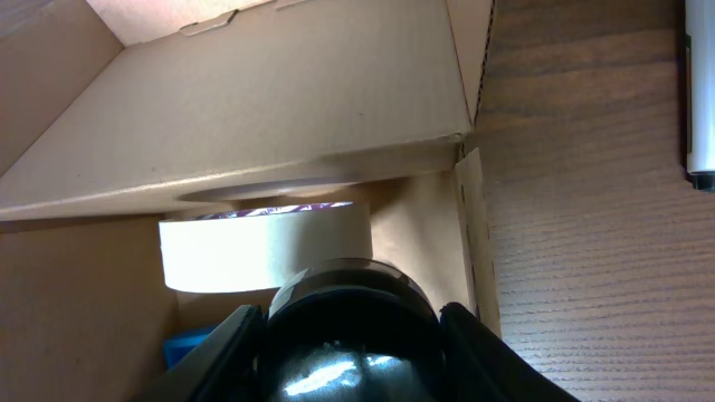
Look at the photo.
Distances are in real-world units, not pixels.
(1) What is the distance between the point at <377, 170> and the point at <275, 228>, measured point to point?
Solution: approximately 5 cm
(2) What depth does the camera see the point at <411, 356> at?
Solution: approximately 8 cm
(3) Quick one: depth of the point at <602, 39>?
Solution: approximately 17 cm
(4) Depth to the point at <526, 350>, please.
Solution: approximately 18 cm
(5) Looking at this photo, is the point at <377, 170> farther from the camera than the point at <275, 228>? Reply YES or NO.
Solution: YES
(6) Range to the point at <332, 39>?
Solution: approximately 15 cm
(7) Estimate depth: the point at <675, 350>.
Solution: approximately 17 cm
